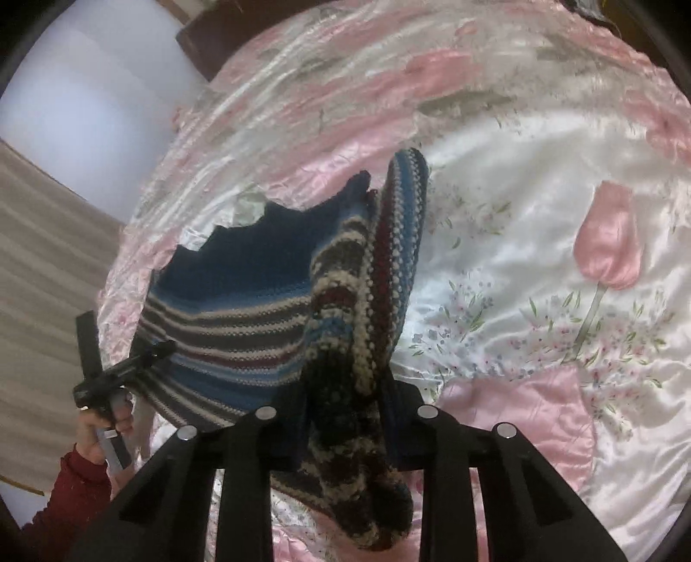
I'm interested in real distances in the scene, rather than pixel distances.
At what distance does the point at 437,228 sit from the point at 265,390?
20.2 centimetres

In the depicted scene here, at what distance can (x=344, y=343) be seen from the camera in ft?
0.318

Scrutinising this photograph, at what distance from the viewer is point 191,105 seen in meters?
1.268

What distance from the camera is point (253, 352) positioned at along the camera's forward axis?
0.761ft

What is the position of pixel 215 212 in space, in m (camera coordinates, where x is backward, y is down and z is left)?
(-0.408, -0.143, 0.226)

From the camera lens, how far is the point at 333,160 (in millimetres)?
302

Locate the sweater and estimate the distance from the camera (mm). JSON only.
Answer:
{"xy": [242, 302], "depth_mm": 257}

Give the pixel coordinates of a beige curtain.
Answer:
(39,302)

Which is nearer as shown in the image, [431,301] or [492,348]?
[492,348]

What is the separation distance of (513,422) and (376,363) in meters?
0.102

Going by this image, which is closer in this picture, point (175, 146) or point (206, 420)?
point (206, 420)

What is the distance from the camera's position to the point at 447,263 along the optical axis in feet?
0.614

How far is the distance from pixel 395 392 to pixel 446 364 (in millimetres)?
92

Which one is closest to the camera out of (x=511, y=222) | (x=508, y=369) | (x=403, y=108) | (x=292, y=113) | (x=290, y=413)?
(x=290, y=413)

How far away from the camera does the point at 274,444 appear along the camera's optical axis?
66mm

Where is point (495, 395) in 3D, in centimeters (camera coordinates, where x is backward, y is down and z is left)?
(-13.3, 6.2, -9.1)

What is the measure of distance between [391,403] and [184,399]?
0.309 metres

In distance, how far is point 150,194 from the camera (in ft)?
2.311

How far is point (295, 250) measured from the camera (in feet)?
0.873
